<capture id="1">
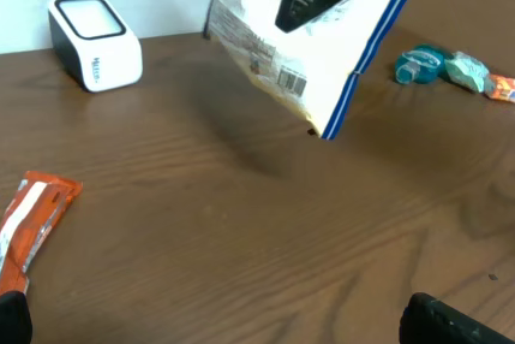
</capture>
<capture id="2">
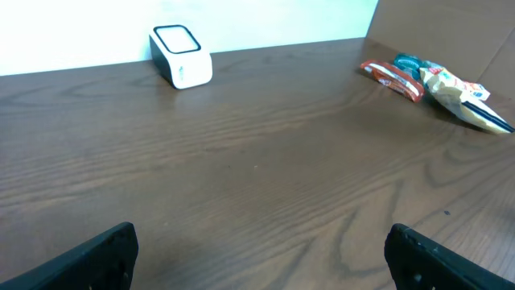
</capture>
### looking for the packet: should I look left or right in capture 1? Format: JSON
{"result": "left"}

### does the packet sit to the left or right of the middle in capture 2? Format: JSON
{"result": "right"}

